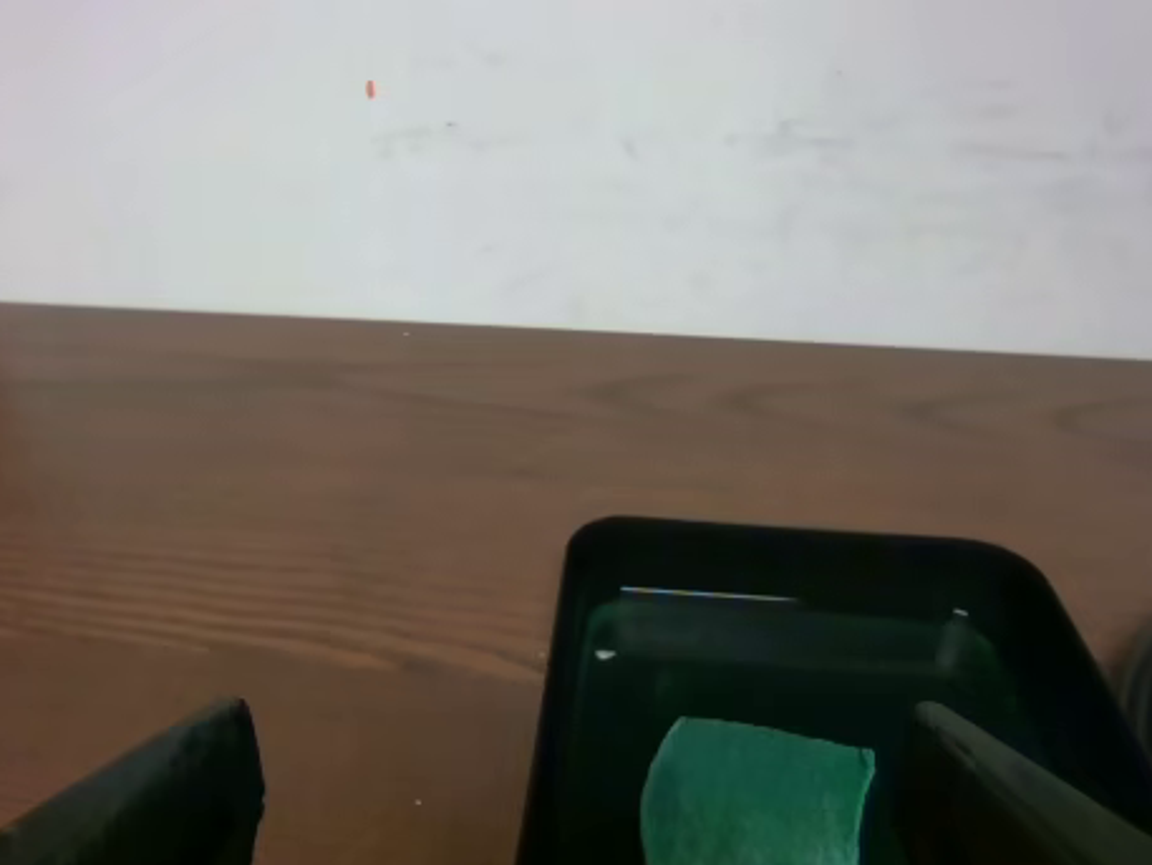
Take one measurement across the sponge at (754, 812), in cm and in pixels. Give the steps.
True span ≈ 6.3 cm
Edge pixels: (641, 812), (863, 812)
Apparent span = 863 − 641 = 222 px
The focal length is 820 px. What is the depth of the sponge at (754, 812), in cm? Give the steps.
Depth = focal length × true span ÷ apparent span = 820 × 6.3 ÷ 222 = 23.3 cm
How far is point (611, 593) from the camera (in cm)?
35.1
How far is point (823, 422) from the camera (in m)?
0.49
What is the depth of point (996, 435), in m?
0.48
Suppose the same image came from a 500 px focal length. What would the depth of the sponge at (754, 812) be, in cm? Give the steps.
Depth = focal length × true span ÷ apparent span = 500 × 6.3 ÷ 222 = 14.2 cm
